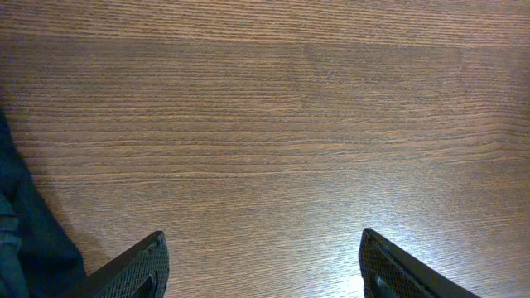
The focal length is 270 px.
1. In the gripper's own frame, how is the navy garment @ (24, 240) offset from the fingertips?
154 millimeters left / 55 millimeters down / 56 millimeters forward
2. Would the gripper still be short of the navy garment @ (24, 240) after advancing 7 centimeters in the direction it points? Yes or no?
No
